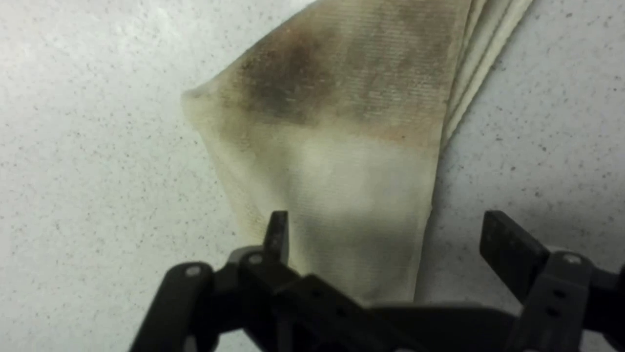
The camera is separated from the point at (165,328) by 8.6 cm.
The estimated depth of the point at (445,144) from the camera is 18.7 cm.
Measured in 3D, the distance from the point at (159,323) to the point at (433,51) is 15.3 cm.
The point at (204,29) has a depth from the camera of 20.0 cm.
